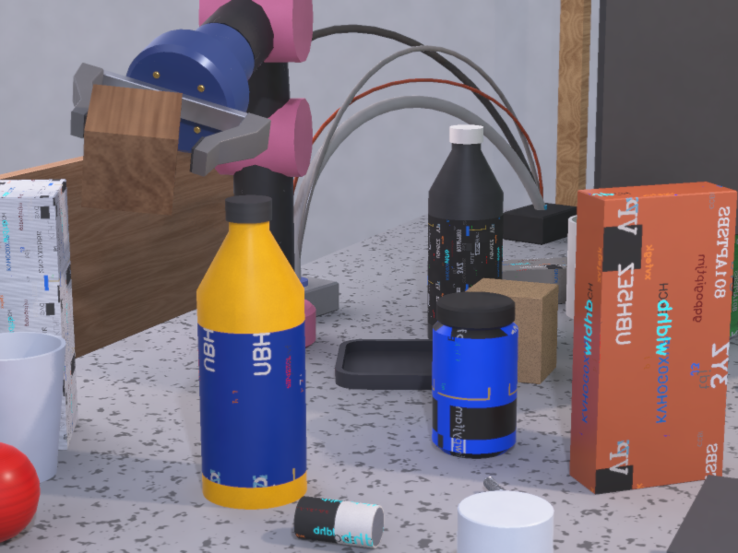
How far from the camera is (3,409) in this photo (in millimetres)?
1000

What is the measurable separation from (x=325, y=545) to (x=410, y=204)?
4.04 metres

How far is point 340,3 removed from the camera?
4.69m

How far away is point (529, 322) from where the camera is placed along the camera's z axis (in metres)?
1.23

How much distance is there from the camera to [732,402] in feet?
3.91

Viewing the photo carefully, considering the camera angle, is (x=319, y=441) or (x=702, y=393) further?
(x=319, y=441)

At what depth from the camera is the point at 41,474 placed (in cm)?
102.5

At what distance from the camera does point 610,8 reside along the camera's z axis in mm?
1000

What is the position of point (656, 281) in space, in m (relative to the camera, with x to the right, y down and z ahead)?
(0.186, 0.003, 0.980)

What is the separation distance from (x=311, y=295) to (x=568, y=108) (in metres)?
2.44

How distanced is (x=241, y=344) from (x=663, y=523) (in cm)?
29.0

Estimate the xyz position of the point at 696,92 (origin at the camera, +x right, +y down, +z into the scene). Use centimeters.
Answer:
(22.7, -12.7, 104.5)

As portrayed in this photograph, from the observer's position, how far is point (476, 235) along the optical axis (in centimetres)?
132.7

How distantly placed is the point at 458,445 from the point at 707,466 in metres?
0.17

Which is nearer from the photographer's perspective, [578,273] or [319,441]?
[578,273]

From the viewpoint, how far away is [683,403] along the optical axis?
1.01m

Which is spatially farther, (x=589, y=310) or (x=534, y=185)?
(x=534, y=185)
